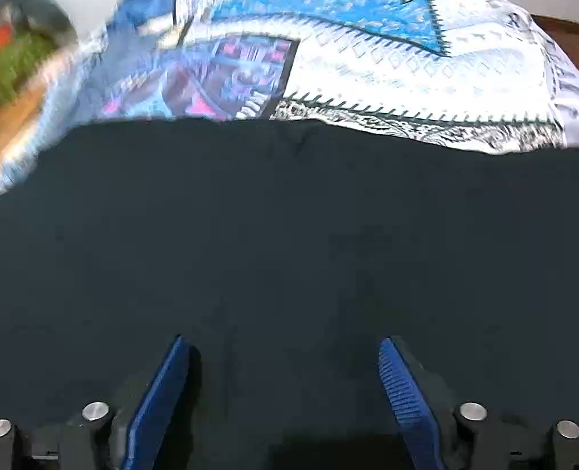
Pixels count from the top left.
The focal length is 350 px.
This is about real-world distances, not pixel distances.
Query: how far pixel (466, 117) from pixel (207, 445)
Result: Around 26.5 cm
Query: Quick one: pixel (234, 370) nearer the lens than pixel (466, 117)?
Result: Yes
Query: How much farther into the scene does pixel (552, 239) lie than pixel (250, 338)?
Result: Around 2.1 cm
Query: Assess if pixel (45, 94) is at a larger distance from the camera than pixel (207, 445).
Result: Yes
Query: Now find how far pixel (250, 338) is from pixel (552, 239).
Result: Around 15.8 cm
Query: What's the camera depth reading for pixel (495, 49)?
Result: Around 26.0 cm
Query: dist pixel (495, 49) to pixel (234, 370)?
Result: Around 34.4 cm
